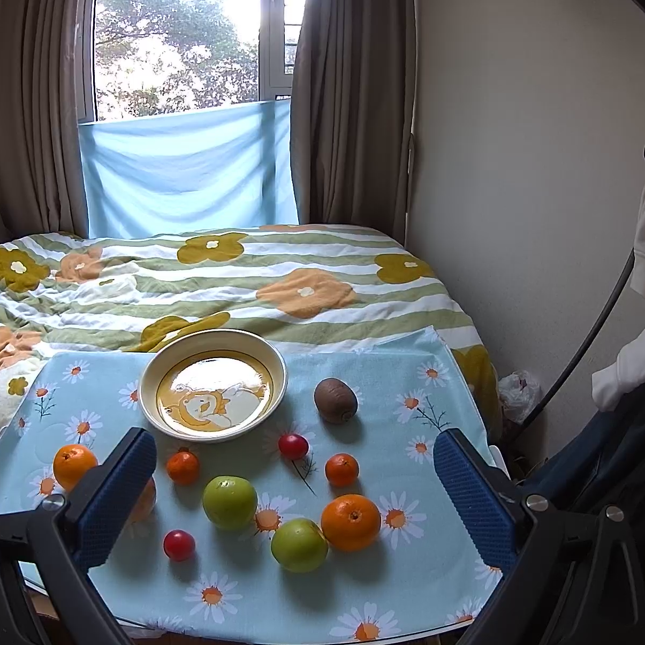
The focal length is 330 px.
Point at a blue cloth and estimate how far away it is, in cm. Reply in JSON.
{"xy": [185, 171], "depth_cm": 141.9}
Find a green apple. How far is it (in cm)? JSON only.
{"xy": [298, 544], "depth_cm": 23.9}
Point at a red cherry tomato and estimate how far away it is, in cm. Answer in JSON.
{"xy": [178, 544], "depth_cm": 25.2}
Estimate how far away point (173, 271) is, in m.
1.08
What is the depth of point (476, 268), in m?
1.00
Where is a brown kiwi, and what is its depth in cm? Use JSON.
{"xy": [335, 399], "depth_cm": 39.1}
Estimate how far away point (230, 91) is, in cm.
124.2
